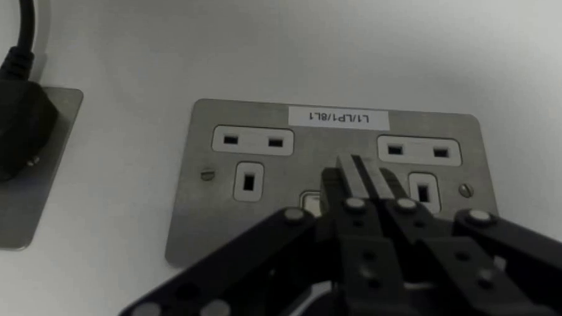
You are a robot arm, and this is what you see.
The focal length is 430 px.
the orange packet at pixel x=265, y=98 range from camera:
not found
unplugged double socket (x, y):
x=309, y=164
